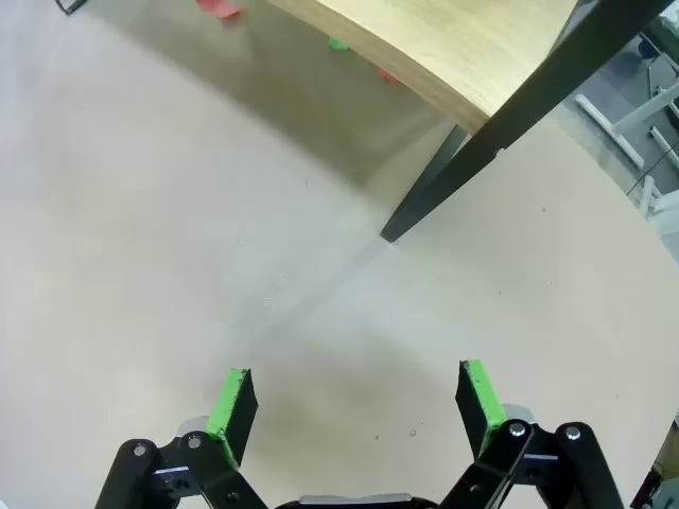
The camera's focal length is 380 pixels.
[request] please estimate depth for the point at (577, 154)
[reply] 31 centimeters
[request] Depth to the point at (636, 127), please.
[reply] 145 centimeters
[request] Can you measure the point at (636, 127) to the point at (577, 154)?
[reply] 181 centimeters
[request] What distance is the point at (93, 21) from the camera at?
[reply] 27 centimeters
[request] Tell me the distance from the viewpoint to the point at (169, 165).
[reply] 26 centimeters
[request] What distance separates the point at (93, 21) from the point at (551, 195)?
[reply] 47 centimeters
